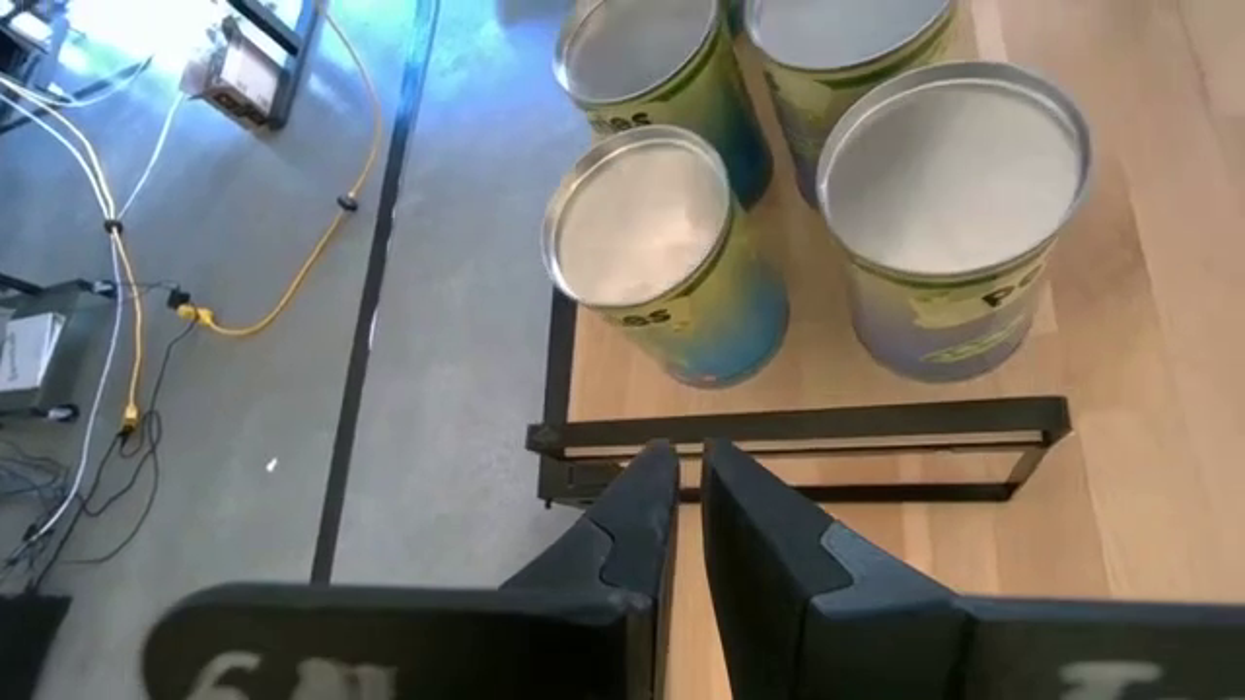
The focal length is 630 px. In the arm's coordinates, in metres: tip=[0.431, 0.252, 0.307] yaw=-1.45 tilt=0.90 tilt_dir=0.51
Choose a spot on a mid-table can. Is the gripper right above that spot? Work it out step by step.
Mid-table can: at (837, 45)
Going straight down, the gripper lands at: (877, 604)
Gap right in the picture ≈ 0.039 m, ignoring height (the point only appears left of the landing spot because of the viewpoint)
Gap up in the picture ≈ 0.148 m
Picture right, in the arm's axes = (cos(yaw), sin(yaw)) = (cos(-1.45), sin(-1.45)) = (0.121, -0.993)
Picture up, in the arm's axes = (-sin(yaw), cos(yaw)) = (0.993, 0.121)
Move = gap right × picture right + gap up × picture up = 0.039 × (0.121, -0.993) + 0.148 × (0.993, 0.121) = (0.152, -0.021) m
New position = tip + move = (0.431, 0.252) + (0.152, -0.021) = (0.583, 0.231) m
Distance to move = √(0.152² + (-0.021)²) = 0.153 m
Lined up (within 0.02 m)? 0.153 ≥ 0.02, so no
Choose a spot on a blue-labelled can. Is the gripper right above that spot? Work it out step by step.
Blue-labelled can: at (646, 67)
Going straight down, the gripper lands at: (877, 604)
Gap right in the picture ≈ -0.026 m
Gap up in the picture ≈ 0.168 m
Picture right, in the arm's axes = (cos(yaw), sin(yaw)) = (cos(-1.45), sin(-1.45)) = (0.121, -0.993)
Picture up, in the arm's axes = (-sin(yaw), cos(yaw)) = (0.993, 0.121)
Move = gap right × picture right + gap up × picture up = -0.026 × (0.121, -0.993) + 0.168 × (0.993, 0.121) = (0.164, 0.046) m
New position = tip + move = (0.431, 0.252) + (0.164, 0.046) = (0.595, 0.298) m
Distance to move = √(0.164² + 0.046²) = 0.170 m
Lined up (within 0.02 m)? 0.170 ≥ 0.02, so no
